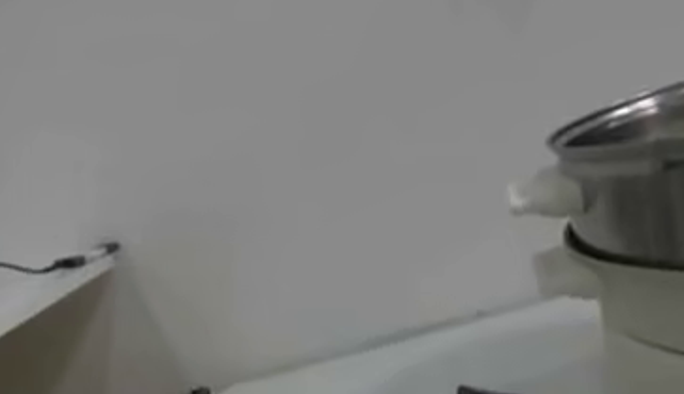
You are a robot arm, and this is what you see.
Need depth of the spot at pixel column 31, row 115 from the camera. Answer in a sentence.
Along the camera's viewing axis, the spot at pixel column 31, row 115 is 74.2 centimeters out.
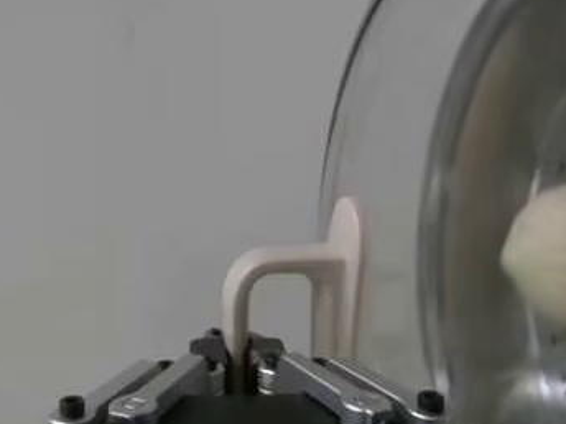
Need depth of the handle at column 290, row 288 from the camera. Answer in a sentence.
Along the camera's viewing axis, the handle at column 290, row 288 is 56.3 centimeters out.
